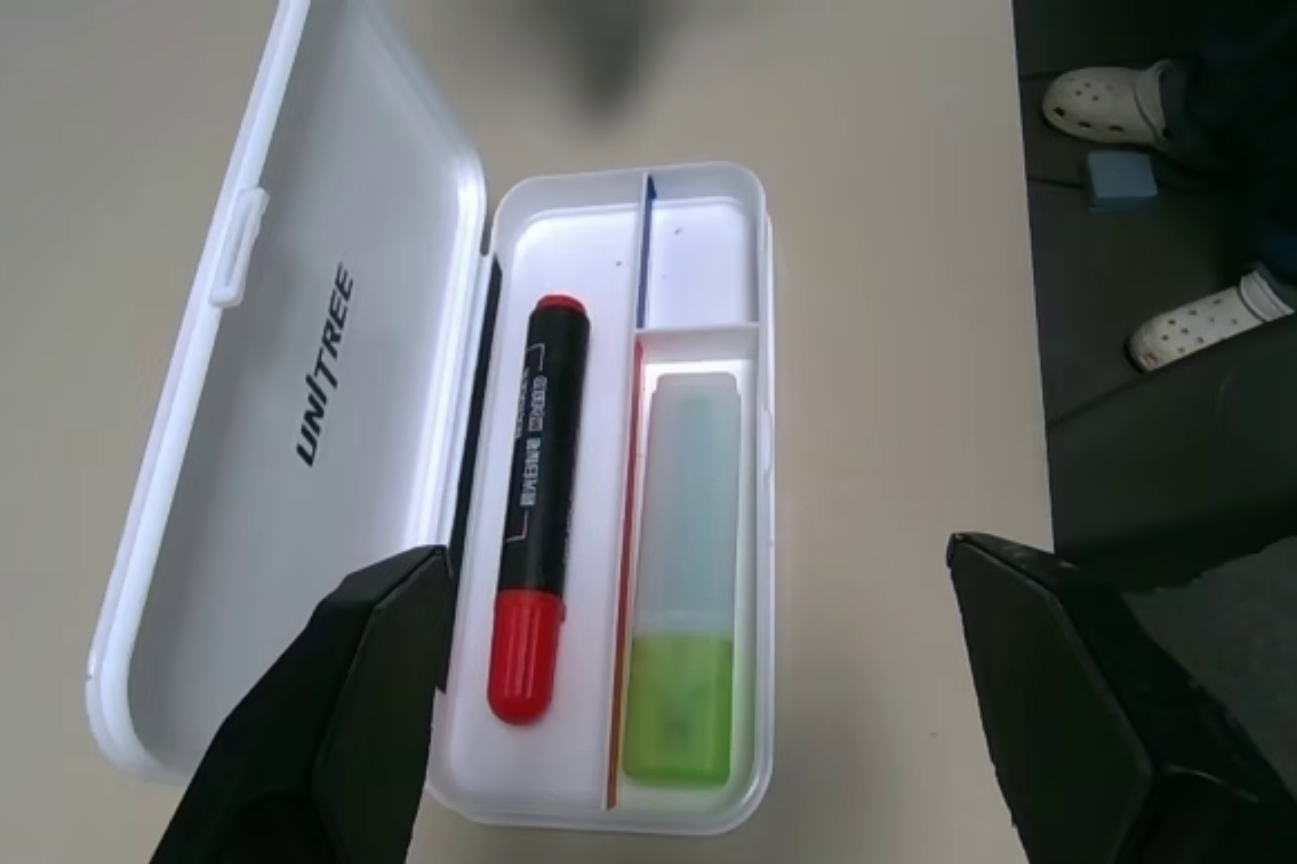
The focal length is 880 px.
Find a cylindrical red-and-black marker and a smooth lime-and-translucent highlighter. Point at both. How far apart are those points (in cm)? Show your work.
Cylindrical red-and-black marker: pixel (536, 505), depth ≈ 23.6 cm
Smooth lime-and-translucent highlighter: pixel (684, 603), depth ≈ 23.0 cm
Gap in the image plane ≈ 4.7 cm
Depth gap = 23.6 − 23.0 = 0.6 cm
Distance = √(gap in the image plane² + depth gap²) = √(4.7² + 0.6²) = 4.7 cm
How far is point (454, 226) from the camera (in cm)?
26.9
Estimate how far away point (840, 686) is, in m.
0.22
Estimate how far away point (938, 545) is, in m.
0.23
